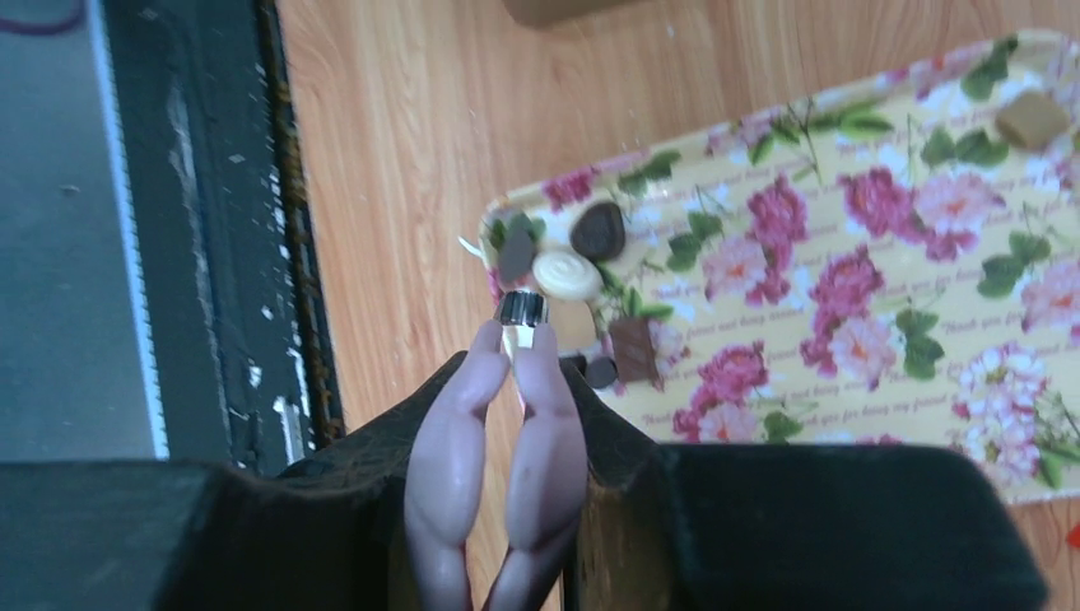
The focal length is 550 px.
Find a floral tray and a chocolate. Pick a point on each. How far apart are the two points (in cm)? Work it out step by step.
Floral tray: at (845, 266), depth ≈ 27.9 cm
Chocolate: at (597, 234), depth ≈ 29.2 cm
Difference across the image ≈ 12.7 cm
Depth difference = 29.2 - 27.9 = 1.3 cm
Straight-line distance = √(difference across the image² + depth difference²) = √(12.7² + 1.3²) = 12.8 cm
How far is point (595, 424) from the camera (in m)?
0.095
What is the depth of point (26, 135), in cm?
39.9
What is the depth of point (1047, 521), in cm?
26.8
